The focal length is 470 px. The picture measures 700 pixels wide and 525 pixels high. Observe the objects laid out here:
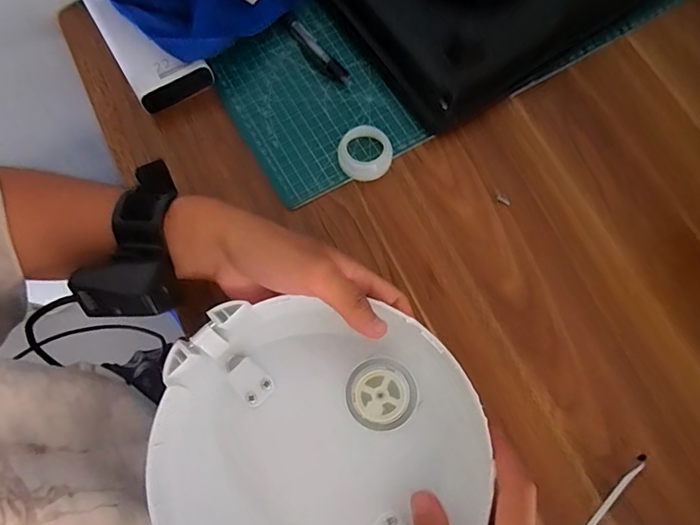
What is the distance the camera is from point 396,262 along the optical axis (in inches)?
15.17

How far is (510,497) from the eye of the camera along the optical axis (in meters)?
0.250

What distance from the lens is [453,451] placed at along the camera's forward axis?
0.992 ft

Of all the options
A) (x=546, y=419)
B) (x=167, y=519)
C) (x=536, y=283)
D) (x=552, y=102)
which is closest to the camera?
(x=167, y=519)

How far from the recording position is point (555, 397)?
0.353 meters

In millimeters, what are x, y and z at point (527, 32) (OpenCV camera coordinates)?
(146, -189, 404)

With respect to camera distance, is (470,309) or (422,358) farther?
(470,309)

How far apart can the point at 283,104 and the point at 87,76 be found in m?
0.183

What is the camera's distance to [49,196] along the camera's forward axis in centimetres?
31.7

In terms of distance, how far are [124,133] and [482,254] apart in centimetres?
32.9

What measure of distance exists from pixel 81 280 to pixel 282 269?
0.129 meters

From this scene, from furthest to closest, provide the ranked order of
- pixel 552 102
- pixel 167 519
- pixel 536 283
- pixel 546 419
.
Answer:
pixel 552 102
pixel 536 283
pixel 546 419
pixel 167 519

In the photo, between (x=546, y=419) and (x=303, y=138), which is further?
(x=303, y=138)

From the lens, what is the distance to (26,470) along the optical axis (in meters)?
0.253

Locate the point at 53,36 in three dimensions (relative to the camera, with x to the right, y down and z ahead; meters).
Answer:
(-0.306, -0.232, 0.497)

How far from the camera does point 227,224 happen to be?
0.964 ft

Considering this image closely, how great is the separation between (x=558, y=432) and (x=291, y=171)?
294 mm

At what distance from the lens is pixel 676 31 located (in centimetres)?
45.9

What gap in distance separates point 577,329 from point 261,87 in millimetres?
339

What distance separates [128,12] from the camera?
1.355 ft

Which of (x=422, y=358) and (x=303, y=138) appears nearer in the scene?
(x=422, y=358)

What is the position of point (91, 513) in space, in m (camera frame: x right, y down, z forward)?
(-0.151, 0.147, 0.267)

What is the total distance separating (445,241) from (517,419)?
14.7 cm
